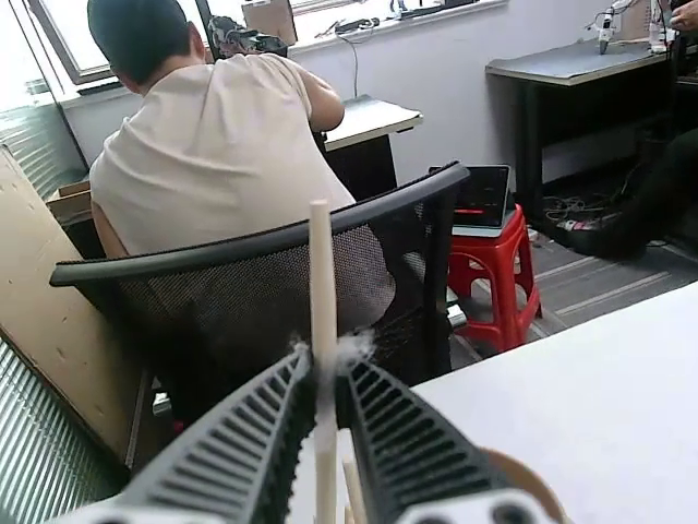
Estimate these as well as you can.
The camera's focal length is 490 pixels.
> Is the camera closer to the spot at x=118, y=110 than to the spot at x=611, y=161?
yes
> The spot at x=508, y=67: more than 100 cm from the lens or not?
yes
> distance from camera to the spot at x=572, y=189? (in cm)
235 cm
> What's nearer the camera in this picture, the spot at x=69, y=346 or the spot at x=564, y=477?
the spot at x=564, y=477
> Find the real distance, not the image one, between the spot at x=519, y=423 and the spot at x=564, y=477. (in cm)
6 cm
